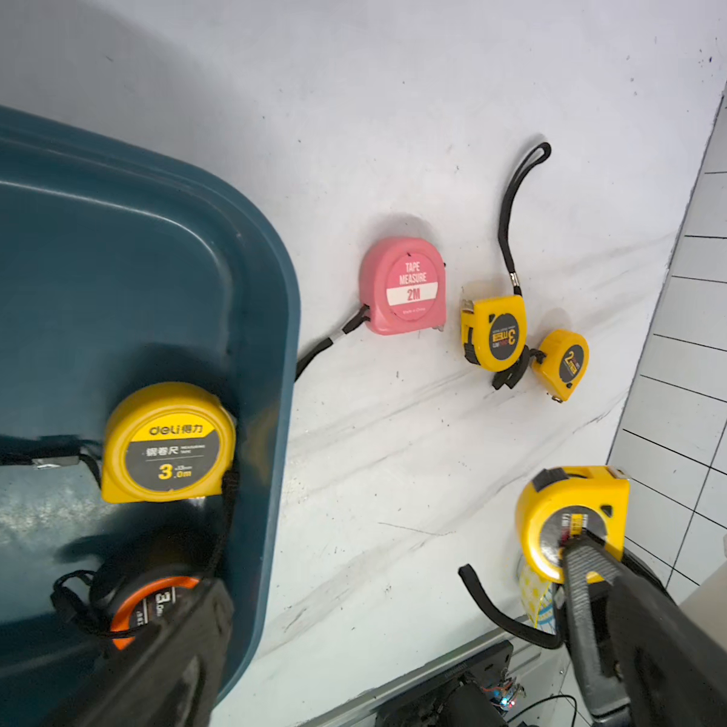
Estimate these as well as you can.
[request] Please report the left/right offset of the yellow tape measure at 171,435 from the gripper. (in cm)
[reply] Left: 10.8 centimetres.
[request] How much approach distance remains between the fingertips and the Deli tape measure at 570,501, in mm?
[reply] 95 millimetres.
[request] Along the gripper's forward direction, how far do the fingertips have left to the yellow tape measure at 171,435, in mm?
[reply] 94 millimetres.
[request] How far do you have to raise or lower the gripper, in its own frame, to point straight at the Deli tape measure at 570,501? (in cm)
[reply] Down: 6.6 centimetres.
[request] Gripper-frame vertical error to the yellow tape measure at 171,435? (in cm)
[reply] Down: 2.6 centimetres.
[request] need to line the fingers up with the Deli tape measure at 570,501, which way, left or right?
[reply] Right.
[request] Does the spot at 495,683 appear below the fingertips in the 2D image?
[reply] Yes.
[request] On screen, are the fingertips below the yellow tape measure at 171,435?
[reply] Yes.
